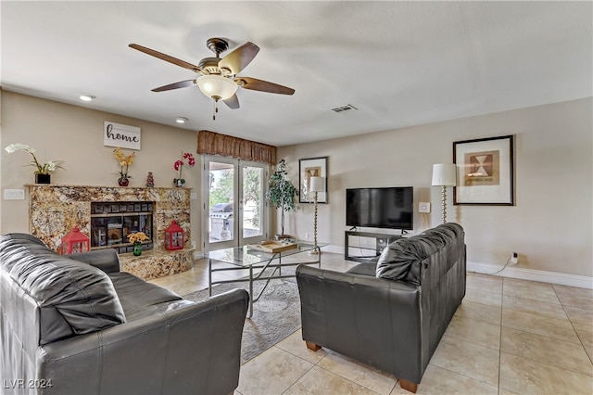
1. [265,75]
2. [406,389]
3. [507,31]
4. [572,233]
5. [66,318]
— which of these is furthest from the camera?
[572,233]

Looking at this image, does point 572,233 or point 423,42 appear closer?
point 423,42

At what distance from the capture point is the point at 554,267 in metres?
3.57

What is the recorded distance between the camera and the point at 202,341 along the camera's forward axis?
1271mm

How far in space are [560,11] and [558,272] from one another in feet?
10.6

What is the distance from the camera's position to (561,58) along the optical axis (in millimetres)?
2430

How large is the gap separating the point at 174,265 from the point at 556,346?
4.27 meters

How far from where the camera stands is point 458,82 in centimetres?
291

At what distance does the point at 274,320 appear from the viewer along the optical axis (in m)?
2.57

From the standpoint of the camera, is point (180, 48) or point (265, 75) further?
point (265, 75)

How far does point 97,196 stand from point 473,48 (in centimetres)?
458

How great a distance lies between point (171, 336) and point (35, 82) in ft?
11.0

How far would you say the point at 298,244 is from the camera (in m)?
3.57

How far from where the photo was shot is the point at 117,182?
401 cm

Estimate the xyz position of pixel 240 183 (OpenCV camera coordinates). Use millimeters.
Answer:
(-1179, -302, 5781)

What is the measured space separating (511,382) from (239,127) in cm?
449

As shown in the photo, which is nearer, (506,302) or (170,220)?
(506,302)

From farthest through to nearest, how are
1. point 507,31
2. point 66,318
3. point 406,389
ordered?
point 507,31
point 406,389
point 66,318

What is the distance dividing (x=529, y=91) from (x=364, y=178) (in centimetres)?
259

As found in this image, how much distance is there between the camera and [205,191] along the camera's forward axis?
5113mm

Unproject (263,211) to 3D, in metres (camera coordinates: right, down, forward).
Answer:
(-0.76, 0.33, 6.31)

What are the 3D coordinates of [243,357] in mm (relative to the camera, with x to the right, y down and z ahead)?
(-386, 1158, 1991)

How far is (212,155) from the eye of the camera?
5211 mm
